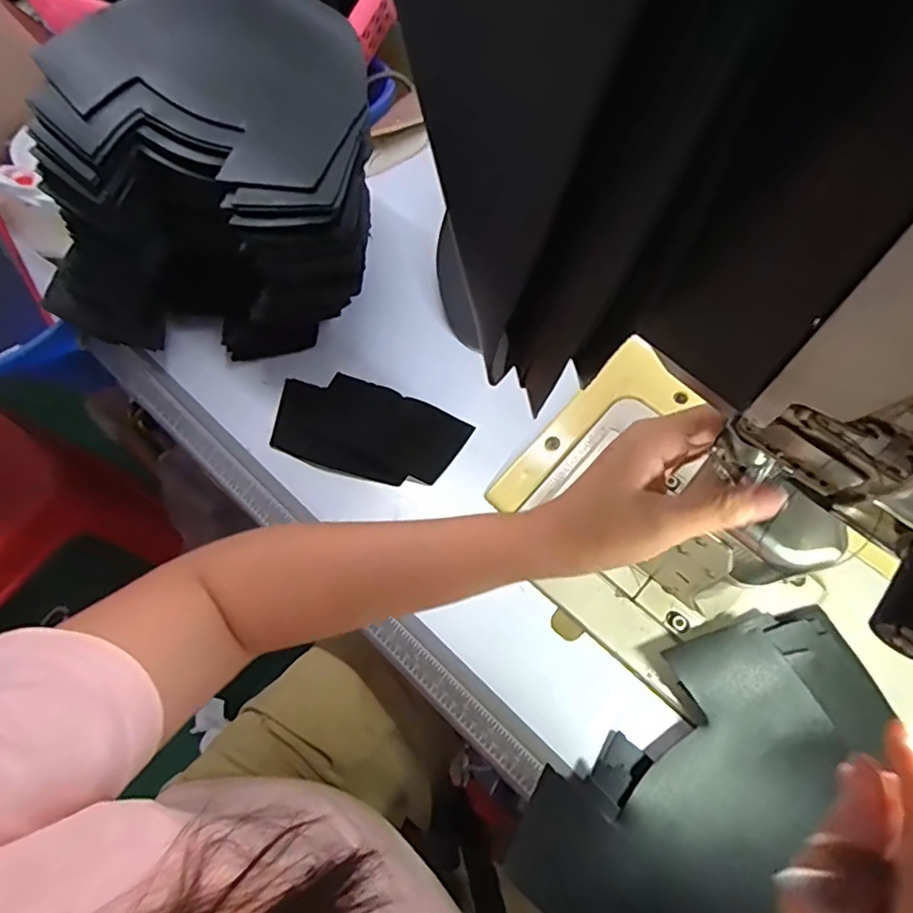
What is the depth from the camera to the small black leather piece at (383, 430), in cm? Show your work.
Edges: (278, 403), (456, 457)
Real size across the view ≈ 16.4 cm
Size in pixels = sqrt((456 - 278)^2 + (457 - 403)^2) = 186 px
Focal length ≈ 600 px
Distance = focal length * real size / size in pixels = 600 * 16.4 / 186 = 52.9 cm
